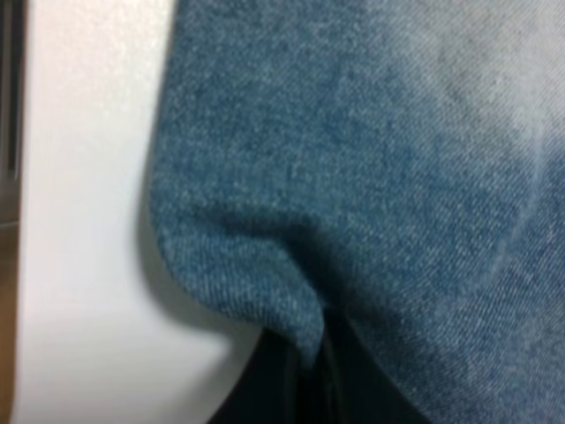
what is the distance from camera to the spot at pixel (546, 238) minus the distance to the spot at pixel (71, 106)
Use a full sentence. Relative to the spot at pixel (71, 106), the spot at pixel (546, 238) is further back by 2.3 centimeters.
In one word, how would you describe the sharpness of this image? Blurry
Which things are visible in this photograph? A piece of blue denim-like fabric, a white surface, and dark gripper fingers are visible.
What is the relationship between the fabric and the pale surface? The blue fabric is lying on the white surface.
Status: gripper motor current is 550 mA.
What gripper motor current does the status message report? 550 mA
